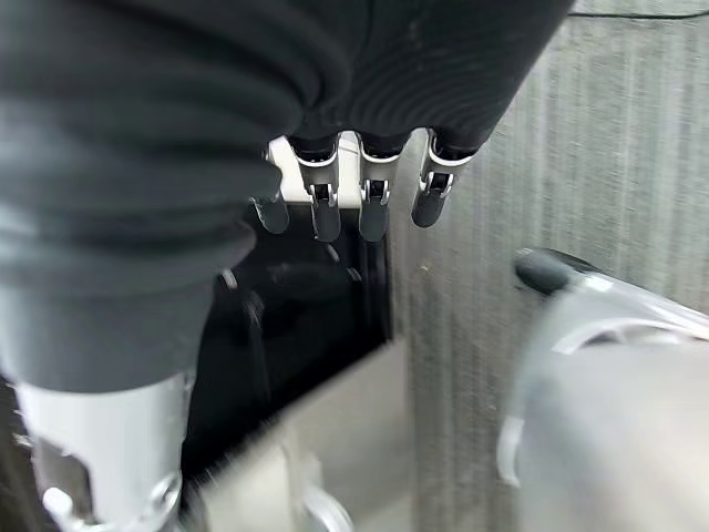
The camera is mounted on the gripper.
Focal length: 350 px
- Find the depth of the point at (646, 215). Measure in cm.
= 48.8
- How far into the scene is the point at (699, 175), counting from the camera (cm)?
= 44.9
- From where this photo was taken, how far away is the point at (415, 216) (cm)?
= 19.9
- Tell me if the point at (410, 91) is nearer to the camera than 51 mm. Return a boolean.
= false
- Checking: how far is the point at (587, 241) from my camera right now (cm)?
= 53.0
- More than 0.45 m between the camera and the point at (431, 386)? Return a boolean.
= true
